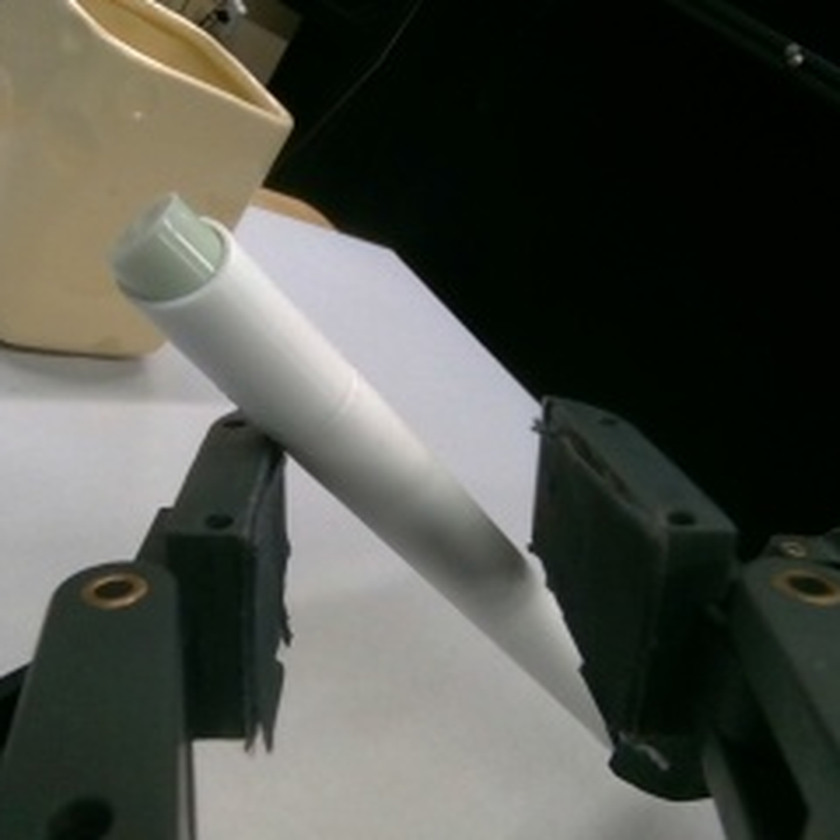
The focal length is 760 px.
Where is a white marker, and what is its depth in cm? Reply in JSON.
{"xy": [204, 292], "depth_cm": 10.0}
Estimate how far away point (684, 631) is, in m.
0.076
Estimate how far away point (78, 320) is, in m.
0.258
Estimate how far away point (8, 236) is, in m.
0.230
